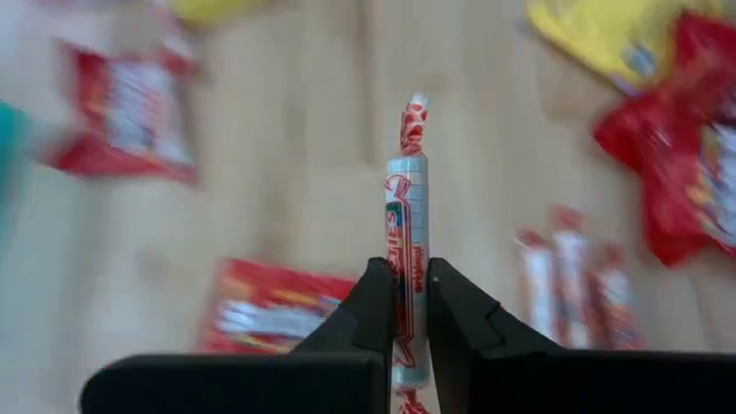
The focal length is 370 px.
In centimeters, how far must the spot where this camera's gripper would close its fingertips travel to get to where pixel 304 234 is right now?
9.2

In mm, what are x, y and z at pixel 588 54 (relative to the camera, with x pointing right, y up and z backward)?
(110, 79, -187)

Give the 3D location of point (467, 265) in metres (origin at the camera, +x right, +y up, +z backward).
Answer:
(0.045, -0.025, -0.174)

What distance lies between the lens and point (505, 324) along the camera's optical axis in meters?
0.068

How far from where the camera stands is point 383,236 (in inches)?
7.22

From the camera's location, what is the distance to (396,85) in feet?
0.678

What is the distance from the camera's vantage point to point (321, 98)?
0.693ft

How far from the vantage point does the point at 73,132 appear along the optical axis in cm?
21.8

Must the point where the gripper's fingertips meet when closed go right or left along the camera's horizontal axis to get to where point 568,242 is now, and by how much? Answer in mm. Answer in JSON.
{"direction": "right", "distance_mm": 76}

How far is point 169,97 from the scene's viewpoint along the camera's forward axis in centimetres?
21.5

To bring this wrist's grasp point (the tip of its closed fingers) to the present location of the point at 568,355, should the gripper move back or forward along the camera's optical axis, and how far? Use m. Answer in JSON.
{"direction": "back", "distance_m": 0.069}

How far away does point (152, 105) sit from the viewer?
21.5 cm

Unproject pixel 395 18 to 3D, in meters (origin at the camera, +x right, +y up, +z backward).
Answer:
(0.014, 0.113, -0.219)

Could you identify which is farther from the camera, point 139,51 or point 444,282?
point 139,51

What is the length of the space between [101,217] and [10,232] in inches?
2.33

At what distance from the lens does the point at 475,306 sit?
75mm

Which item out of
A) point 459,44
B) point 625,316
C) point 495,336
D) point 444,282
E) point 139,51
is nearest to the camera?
point 495,336

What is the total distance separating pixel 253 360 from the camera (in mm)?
35

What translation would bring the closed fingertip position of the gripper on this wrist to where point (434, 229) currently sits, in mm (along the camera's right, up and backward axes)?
(20, 10, -71)

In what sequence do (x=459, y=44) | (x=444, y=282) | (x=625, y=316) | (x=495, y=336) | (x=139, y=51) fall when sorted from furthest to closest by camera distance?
(x=139, y=51) > (x=459, y=44) > (x=625, y=316) > (x=444, y=282) > (x=495, y=336)

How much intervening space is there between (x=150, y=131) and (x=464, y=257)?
0.618 feet

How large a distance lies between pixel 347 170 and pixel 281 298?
0.237 ft

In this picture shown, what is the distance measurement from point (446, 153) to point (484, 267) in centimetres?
6.0

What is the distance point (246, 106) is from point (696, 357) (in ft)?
0.731

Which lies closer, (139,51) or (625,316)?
(625,316)

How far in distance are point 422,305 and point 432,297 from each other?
11mm

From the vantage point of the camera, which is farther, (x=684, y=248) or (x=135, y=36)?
(x=135, y=36)
